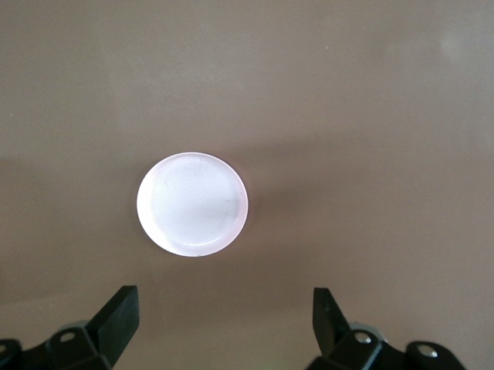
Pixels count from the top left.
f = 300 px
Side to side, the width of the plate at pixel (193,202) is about 18.5 cm.
